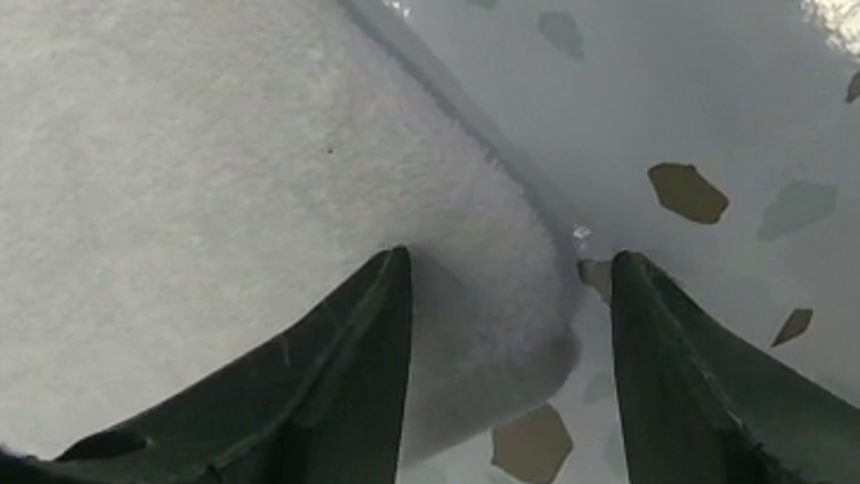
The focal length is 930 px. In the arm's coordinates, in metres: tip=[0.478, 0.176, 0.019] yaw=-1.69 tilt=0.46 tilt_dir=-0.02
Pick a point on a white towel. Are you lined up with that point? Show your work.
White towel: at (69, 138)
Where the gripper would land: (510, 253)
Error right in the image ≈ -0.072 m
Error up in the image ≈ 0.020 m
Image right, in the arm's axes = (cos(yaw), sin(yaw)) = (cos(-1.69), sin(-1.69)) = (-0.119, -0.993)
Image up, in the arm's axes = (-sin(yaw), cos(yaw)) = (0.993, -0.119)
Move = error right · image right + error up · image up = -0.072 · (-0.119, -0.993) + 0.020 · (0.993, -0.119) = (0.028, 0.069) m
Target = tip + move = (0.478, 0.176) + (0.028, 0.069) = (0.506, 0.245) m
Length of the move = √(0.028² + 0.069²) = 0.074 m
Lined up (within 0.02 m)? 0.074 ≥ 0.02, so no
